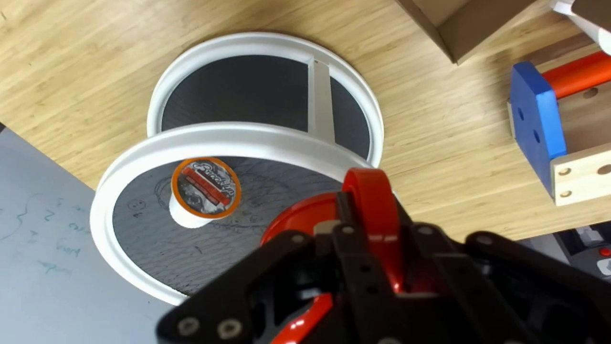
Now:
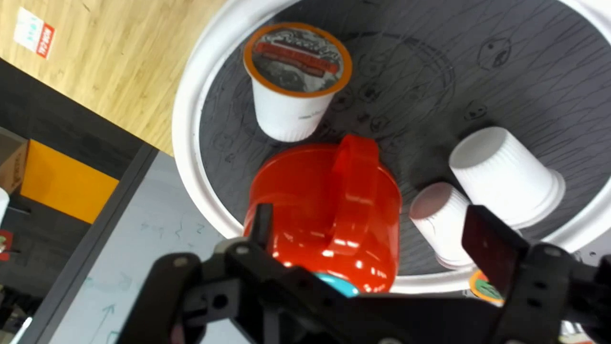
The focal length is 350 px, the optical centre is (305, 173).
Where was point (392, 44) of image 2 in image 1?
[274, 184]
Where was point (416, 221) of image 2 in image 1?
hidden
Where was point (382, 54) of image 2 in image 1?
[267, 187]
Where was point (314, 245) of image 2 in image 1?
hidden
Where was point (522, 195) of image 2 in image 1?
hidden
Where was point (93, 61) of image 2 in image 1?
out of view
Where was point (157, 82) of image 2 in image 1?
[61, 97]
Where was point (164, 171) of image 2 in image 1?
[16, 144]
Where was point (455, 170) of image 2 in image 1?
hidden
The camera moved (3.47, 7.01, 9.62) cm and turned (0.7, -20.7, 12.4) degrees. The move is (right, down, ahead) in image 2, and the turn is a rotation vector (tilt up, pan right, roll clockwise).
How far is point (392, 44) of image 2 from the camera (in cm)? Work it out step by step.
Same point in image 1: (274, 184)
Lens distortion: small
With the camera's turn undone = (274, 184) rotated by (-0.7, 20.7, -12.4) degrees = (406, 181)
Parallax in y = 181 - 44 = 137 px
Pixels from centre = 181 - 173 = 8 px
Depth = (focal length * move down - pixels from centre * move ahead) / parallax = (350 * 7.01 - 8 * 9.62) / 137 = (2453.5 - 76.96) / 137 = 2376.54 / 137 = 17.3 cm
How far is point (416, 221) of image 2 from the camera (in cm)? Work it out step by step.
Same point in image 1: hidden, so can't triangulate
Depth: about 23.6 cm
